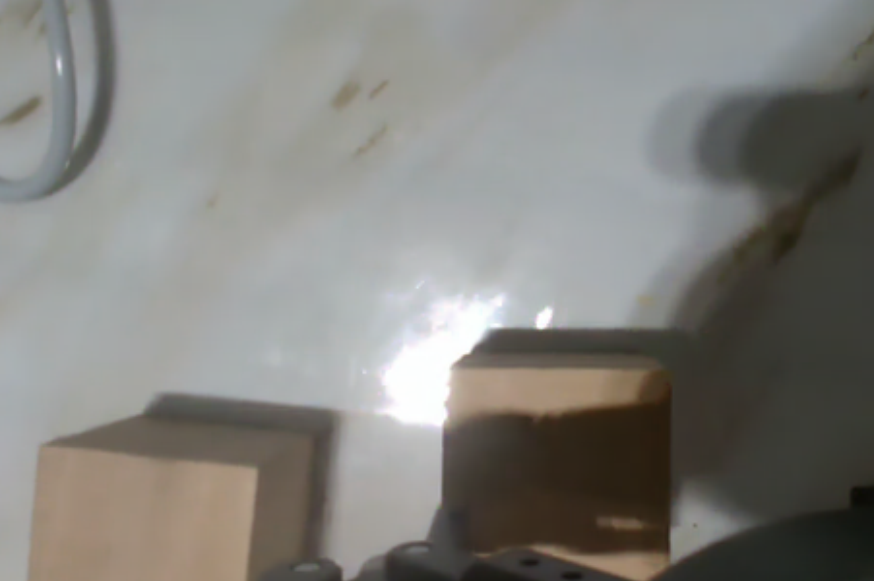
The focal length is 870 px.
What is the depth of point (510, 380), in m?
0.220
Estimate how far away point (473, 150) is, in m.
0.278
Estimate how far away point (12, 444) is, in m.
0.290
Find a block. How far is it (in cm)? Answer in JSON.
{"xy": [169, 496], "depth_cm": 22.7}
